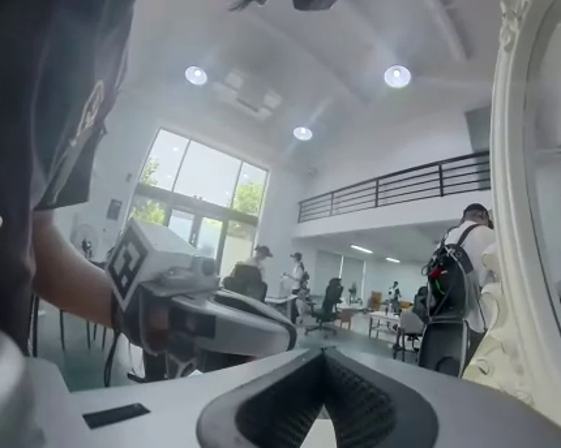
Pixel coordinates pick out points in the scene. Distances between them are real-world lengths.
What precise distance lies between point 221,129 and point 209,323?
592.6cm

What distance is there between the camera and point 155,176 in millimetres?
4653

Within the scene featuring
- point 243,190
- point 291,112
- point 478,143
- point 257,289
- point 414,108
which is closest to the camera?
point 257,289

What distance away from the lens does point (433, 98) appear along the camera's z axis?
290.2 centimetres

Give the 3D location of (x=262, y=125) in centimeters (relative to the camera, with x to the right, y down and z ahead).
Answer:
(-52.1, -252.6, 497.9)

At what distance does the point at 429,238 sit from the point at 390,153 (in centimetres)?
211.6

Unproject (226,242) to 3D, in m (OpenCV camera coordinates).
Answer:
(-1.443, 0.483, 5.298)

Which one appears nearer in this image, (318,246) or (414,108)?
(414,108)

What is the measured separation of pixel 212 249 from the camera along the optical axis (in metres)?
5.110

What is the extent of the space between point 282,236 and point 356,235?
7.305ft

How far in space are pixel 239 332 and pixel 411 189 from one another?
4.097m

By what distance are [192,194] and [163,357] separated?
17.626 feet

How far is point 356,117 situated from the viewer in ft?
13.397

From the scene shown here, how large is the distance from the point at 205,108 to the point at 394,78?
424.2 cm

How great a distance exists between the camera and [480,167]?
2.256 metres

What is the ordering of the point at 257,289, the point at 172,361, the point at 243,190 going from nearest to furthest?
the point at 172,361
the point at 257,289
the point at 243,190

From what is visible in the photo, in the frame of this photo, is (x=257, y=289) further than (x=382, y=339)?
No

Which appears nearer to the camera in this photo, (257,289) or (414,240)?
(257,289)

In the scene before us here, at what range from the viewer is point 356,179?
4.516 metres

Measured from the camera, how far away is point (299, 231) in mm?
5768

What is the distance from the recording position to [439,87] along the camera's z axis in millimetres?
2672

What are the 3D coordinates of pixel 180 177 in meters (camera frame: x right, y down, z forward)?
(-2.517, -1.173, 4.915)

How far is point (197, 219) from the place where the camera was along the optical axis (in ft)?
16.498
